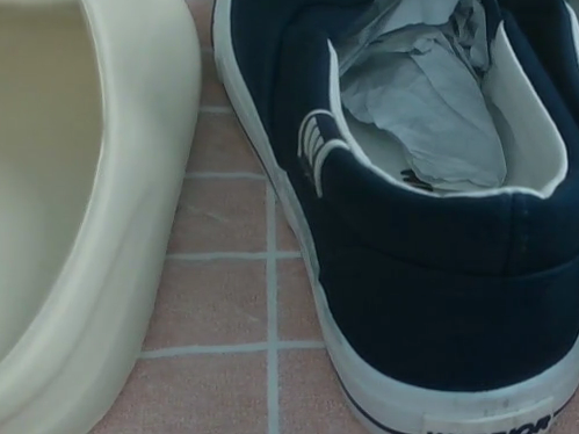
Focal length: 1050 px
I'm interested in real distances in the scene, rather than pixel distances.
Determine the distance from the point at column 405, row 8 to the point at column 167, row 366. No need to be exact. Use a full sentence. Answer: The estimated distance from the point at column 167, row 366 to the point at column 405, row 8 is 13 centimetres.
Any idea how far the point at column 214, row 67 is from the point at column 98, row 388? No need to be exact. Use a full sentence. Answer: Between the point at column 214, row 67 and the point at column 98, row 388, the distance is 18 centimetres.
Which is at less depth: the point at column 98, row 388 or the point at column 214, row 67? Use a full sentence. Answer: In the depth comparison of the point at column 98, row 388 and the point at column 214, row 67, the closer one is the point at column 98, row 388.
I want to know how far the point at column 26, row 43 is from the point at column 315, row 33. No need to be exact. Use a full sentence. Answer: The point at column 315, row 33 lies at a distance from the point at column 26, row 43 of about 15 centimetres.
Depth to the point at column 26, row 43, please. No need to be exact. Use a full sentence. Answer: The distance between the lens and the point at column 26, row 43 is 40 centimetres.
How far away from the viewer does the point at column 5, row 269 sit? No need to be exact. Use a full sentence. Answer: The point at column 5, row 269 sits 33 centimetres from the camera.
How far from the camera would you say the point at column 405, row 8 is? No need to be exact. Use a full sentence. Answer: The camera depth at the point at column 405, row 8 is 32 centimetres.
